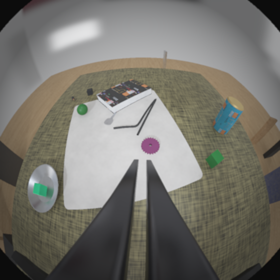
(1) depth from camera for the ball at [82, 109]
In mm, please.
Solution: Its depth is about 338 millimeters.
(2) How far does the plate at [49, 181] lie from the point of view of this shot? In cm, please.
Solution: The camera is 22.0 centimeters from the plate at [49, 181].
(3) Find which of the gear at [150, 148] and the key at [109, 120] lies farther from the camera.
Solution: Farther: the key
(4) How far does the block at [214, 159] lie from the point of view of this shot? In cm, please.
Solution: Approximately 22.6 centimeters.
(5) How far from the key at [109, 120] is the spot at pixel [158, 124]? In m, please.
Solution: The distance is about 0.156 meters.
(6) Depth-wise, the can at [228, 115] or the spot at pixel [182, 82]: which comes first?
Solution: The can at [228, 115] is closer.
